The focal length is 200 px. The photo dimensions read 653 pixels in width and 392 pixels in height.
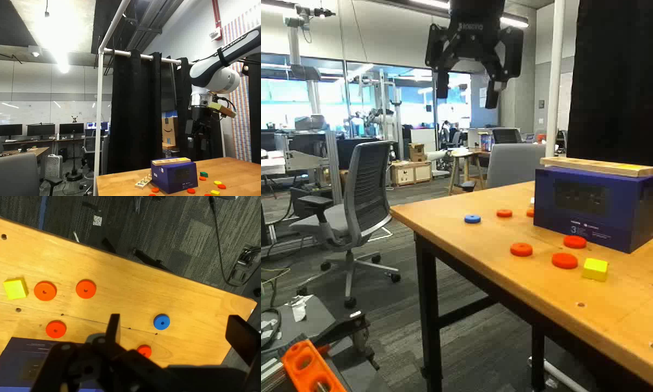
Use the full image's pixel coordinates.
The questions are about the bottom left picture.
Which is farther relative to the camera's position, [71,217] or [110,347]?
[71,217]

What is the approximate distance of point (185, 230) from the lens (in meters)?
1.26

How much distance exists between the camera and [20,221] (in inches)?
42.65

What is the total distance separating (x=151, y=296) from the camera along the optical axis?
16.49 inches

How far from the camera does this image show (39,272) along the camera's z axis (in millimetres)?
358

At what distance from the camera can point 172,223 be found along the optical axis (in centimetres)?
122.7

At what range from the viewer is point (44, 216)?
1.09 meters

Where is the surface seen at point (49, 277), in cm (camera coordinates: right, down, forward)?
(-14.6, -2.9, 36.4)

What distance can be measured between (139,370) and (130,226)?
1.19 meters

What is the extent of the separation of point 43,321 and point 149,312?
215mm

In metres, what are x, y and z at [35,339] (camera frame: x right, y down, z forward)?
(-0.191, 0.091, 0.406)

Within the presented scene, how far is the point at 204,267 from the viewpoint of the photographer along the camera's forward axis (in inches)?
54.48

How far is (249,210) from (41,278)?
1.42 m

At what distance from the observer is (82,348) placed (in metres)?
0.12

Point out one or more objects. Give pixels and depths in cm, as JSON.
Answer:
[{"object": "box", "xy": [14, 365], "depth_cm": 33.5}, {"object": "yellow block", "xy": [15, 289], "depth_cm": 34.5}]

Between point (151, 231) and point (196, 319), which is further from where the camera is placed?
point (151, 231)

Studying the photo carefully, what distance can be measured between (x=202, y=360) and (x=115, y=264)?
0.35 meters
